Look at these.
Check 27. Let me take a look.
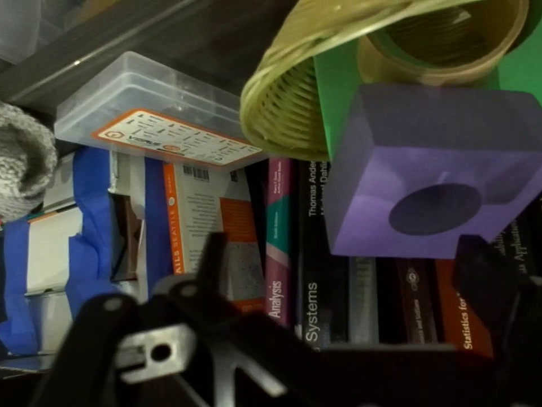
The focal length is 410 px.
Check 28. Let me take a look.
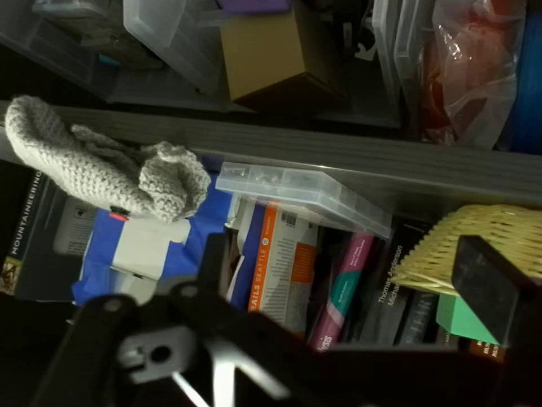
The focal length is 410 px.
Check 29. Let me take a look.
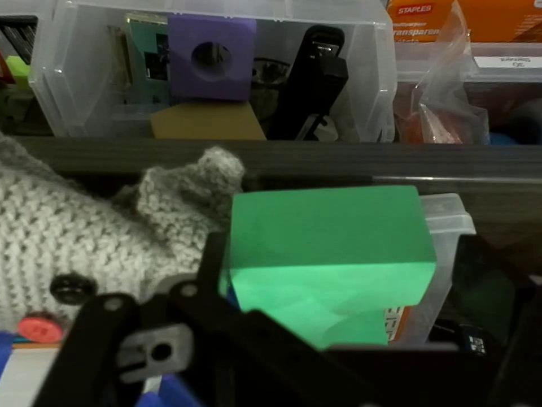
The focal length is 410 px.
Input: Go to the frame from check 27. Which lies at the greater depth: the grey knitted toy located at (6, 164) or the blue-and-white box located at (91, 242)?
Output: My answer is the blue-and-white box.
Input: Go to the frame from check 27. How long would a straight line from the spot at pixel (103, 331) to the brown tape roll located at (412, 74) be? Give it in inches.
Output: Estimated: 5.7 inches.
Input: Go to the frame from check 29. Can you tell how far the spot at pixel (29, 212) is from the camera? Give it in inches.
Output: Its depth is about 6.0 inches.
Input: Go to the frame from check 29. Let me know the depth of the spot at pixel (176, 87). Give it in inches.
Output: I'd say 15.3 inches.
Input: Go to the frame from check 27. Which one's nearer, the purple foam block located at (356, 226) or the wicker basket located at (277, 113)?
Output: It's the purple foam block.
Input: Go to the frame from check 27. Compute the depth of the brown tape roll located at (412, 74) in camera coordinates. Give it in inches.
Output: Depth: 6.6 inches.
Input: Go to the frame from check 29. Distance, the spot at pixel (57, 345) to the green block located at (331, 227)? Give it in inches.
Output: Just about 7.3 inches.
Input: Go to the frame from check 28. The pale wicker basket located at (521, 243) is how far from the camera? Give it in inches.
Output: Around 9.2 inches.
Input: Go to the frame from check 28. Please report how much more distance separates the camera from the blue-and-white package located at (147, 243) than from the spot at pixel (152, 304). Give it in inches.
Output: By about 12.9 inches.
